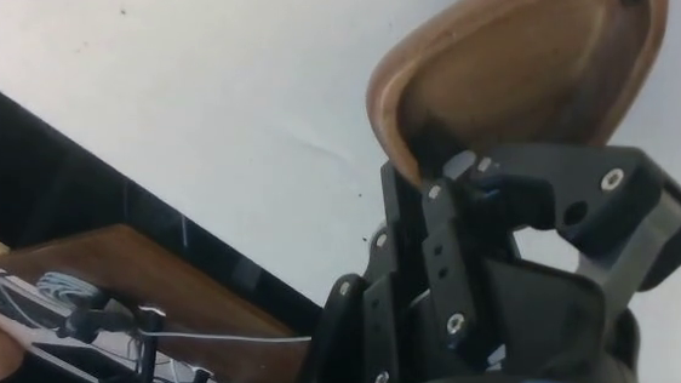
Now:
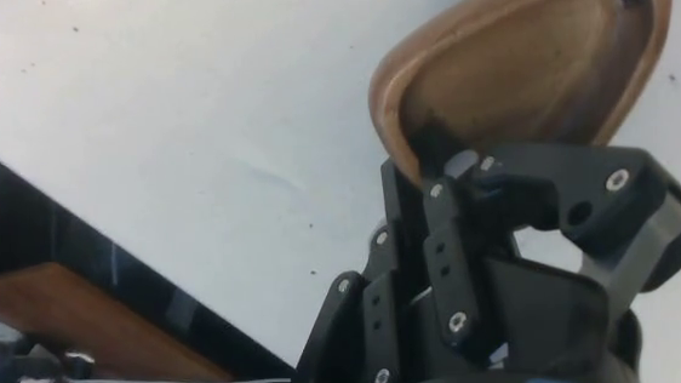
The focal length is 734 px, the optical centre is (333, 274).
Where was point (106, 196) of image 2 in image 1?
[162, 167]
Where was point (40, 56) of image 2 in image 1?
[92, 37]
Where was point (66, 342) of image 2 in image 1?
[138, 297]
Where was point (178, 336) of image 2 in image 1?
[242, 293]
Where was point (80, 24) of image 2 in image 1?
[126, 7]
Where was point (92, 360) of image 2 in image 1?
[164, 314]
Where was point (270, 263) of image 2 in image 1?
[322, 231]
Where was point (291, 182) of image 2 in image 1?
[337, 155]
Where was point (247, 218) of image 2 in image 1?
[297, 188]
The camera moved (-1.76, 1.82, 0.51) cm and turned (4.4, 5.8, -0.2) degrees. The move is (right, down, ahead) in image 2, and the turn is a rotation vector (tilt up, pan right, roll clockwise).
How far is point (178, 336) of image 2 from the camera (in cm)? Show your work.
Match in image 1: (242, 293)
Lens distortion: small
Corrected for the turn = (242, 293) rotated by (-4.4, -5.8, 0.2) degrees = (164, 350)
Disparity in x = 164 - 178 = -14 px
Pixels from centre = 164 - 333 = -169 px
Depth = (focal length · move right - pixels from centre · move ahead) / disparity = (734 · (-1.76) - (-169) · 0.51) / (-14) = (-1291.84 - (-86.19)) / (-14) = -1205.65 / (-14) = 86.1 cm
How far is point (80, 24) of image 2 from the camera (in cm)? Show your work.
Match in image 1: (126, 7)
Lens distortion: small
Corrected for the turn = (126, 7) rotated by (-4.4, -5.8, 0.2) degrees = (50, 61)
Disparity in y = 61 - 24 = 37 px
Pixels from centre = 61 - 274 = -213 px
Depth = (focal length · move down - pixels from centre · move ahead) / disparity = (734 · 1.82 - (-213) · 0.51) / 37 = (1335.88 - (-108.63)) / 37 = 1444.51 / 37 = 39.0 cm
